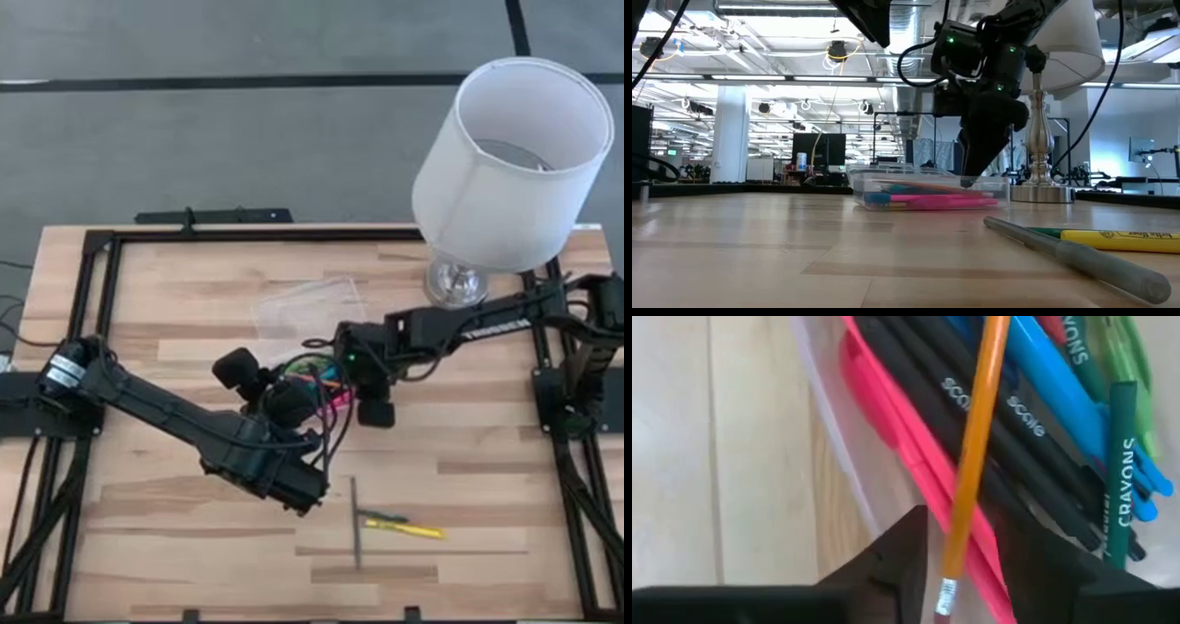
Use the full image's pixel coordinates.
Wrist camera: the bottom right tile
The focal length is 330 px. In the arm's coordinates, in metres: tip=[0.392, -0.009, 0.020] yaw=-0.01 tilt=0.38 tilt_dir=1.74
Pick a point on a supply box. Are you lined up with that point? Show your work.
Supply box: pixel (824, 397)
Where the gripper would land: (963, 518)
Error right in the picture ≈ -0.059 m
Error up in the picture ≈ 0.047 m
Picture right, in the arm's axes = (cos(yaw), sin(yaw)) = (cos(-0.01), sin(-0.01)) = (1.000, -0.010)
Picture up, in the arm's axes = (-sin(yaw), cos(yaw)) = (0.010, 1.000)
Move = error right × picture right + error up × picture up = -0.059 × (1.000, -0.010) + 0.047 × (0.010, 1.000) = (-0.059, 0.048) m
New position = tip + move = (0.392, -0.009) + (-0.059, 0.048) = (0.333, 0.039) m
Length of the move = √((-0.059)² + 0.048²) = 0.076 m
Lined up (within 0.02 m)? 0.076 ≥ 0.02, so no
